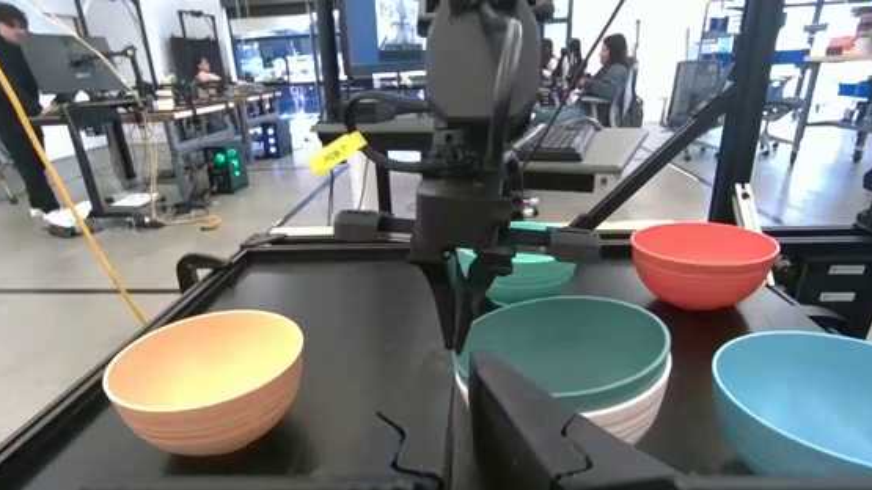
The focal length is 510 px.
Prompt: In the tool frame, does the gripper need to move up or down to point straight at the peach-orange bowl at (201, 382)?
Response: Shift down.

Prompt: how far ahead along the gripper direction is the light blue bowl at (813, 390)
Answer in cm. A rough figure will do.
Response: About 23 cm, forward only.

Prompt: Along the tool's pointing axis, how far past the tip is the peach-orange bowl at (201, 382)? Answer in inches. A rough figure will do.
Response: Approximately 12 in.

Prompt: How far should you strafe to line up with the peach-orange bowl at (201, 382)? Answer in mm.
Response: Around 202 mm left.

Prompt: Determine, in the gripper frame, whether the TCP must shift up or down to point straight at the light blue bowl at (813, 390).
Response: Shift down.

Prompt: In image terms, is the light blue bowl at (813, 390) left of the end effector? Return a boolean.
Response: False

